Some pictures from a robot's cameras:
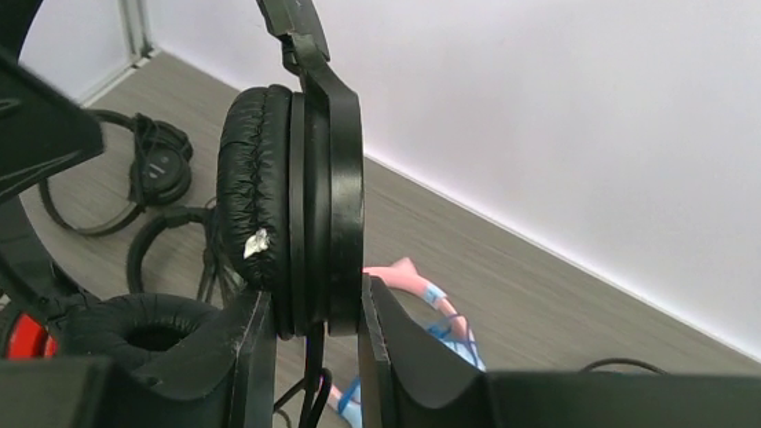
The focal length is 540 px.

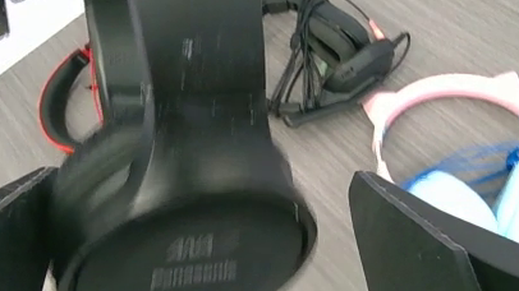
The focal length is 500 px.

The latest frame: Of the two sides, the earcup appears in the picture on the right.
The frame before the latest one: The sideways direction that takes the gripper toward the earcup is left.
